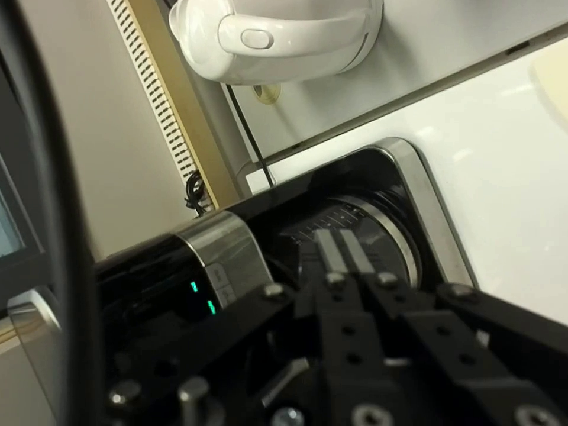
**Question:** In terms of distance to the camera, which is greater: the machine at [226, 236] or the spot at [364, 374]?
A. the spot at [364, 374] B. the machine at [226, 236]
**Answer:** B.

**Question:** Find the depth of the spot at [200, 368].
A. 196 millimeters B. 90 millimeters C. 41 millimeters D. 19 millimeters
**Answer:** B.

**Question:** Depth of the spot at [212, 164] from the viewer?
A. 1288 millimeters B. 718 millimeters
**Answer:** B.

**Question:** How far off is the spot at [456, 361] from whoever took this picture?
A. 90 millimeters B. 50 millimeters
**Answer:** A.

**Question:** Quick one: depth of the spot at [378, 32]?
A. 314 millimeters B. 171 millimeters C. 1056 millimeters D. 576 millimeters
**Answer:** D.

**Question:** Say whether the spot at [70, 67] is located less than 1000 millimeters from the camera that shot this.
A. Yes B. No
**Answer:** A.

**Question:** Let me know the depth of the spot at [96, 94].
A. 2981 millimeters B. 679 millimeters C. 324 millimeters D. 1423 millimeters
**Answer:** B.

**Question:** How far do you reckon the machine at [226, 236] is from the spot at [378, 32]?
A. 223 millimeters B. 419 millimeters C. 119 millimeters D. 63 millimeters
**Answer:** B.

